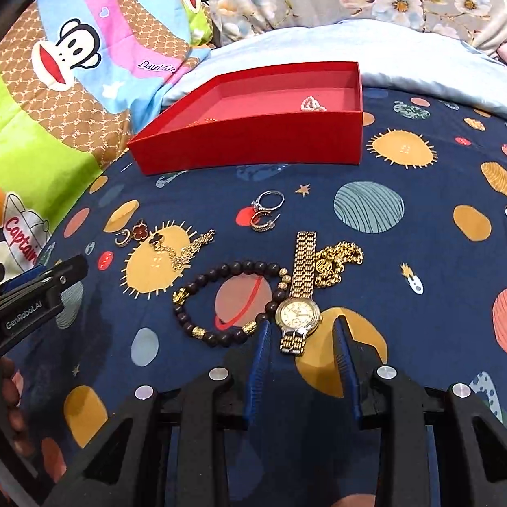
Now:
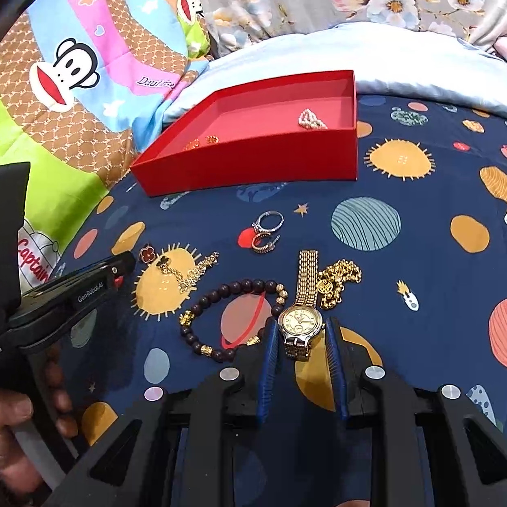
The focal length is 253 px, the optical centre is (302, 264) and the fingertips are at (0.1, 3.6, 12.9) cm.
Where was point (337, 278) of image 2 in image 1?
[336, 258]
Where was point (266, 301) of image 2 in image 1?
[266, 281]
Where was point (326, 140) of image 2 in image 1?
[330, 123]
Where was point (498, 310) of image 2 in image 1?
[501, 298]
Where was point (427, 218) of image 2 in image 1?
[430, 205]
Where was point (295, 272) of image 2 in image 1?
[293, 253]
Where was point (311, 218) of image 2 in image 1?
[312, 199]
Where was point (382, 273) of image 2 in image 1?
[385, 255]
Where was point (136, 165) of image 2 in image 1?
[134, 141]
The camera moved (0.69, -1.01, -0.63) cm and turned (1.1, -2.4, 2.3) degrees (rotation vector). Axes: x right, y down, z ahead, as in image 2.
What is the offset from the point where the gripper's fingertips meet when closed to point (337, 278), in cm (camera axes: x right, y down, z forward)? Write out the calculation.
In image 1: (336, 258)
Lens distortion: small
Without the rotation = (336, 258) rotated by (-1.1, 2.4, -2.3) degrees = (347, 261)
Shift in y = 261 - 278 = -17 px
Pixels from centre = 261 - 264 = -3 px
Depth = (focal length * move down - pixels from centre * move ahead) / shift = (253 * (-1.01) - (-3) * (-0.63)) / (-17) = (-255.53 - 1.89) / (-17) = -257.42 / (-17) = 15.1 cm
Right of the camera = (x - centre x) * depth / focal length = (337 - 302) * 15.1 / 253 = 2.1 cm
Down from the camera = (y - centre y) * depth / focal length = (278 - 264) * 15.1 / 253 = 0.8 cm
Offset = (right, down, depth) - fingertips = (2.1, 0.8, 15.1) - (0.1, 3.6, 12.9) = (2.0, -2.8, 2.2) cm
Between the fingers? no
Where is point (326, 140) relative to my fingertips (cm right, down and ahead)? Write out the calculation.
In image 1: (330, 123)
Lens distortion: too large to triangulate
Estimated depth ~ 17.4 cm
Right of the camera ~ 1.8 cm
Down from the camera ~ -9.4 cm
Offset = (right, down, depth) - fingertips = (1.8, -9.4, 17.4) - (0.1, 3.6, 12.9) = (1.7, -13.0, 4.5) cm
Between the fingers? no
